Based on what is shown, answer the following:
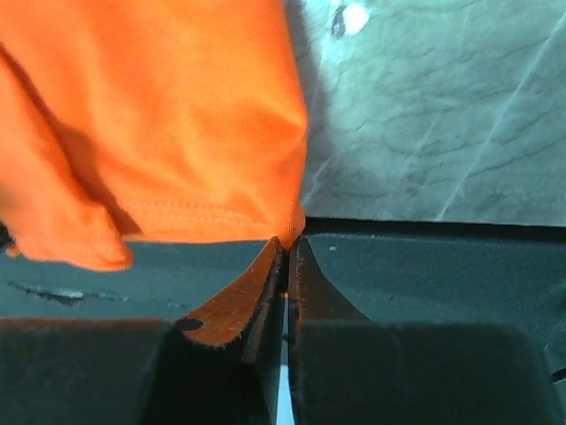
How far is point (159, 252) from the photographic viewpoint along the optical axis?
21.0 centimetres

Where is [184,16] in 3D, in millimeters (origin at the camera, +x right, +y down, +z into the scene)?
(-27, -53, 112)

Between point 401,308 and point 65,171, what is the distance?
0.148 metres

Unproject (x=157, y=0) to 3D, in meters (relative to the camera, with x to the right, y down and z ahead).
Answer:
(-0.034, -0.057, 0.112)

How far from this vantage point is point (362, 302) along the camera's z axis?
18.7 cm

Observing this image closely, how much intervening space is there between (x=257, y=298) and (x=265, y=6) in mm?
71

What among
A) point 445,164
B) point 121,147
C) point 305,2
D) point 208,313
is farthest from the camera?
point 121,147

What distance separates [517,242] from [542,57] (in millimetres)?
66

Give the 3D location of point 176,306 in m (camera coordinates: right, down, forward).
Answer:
(-0.060, 0.053, 0.241)

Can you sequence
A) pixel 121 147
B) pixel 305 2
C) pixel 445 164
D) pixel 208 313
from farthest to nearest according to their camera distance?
1. pixel 121 147
2. pixel 445 164
3. pixel 305 2
4. pixel 208 313

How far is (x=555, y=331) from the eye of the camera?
0.532 ft

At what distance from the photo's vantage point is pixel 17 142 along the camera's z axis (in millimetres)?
160

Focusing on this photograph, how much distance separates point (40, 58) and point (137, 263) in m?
0.116

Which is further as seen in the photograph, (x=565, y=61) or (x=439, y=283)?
(x=439, y=283)

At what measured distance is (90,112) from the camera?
14.5 centimetres

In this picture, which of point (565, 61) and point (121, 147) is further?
point (121, 147)

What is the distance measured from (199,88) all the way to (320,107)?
0.037 m

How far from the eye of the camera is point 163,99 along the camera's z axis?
134mm

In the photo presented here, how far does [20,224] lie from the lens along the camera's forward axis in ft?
0.670

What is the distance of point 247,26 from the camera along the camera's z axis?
0.354 ft

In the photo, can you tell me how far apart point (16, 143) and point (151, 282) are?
99mm

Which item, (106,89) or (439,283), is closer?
(106,89)

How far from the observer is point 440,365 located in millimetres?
31
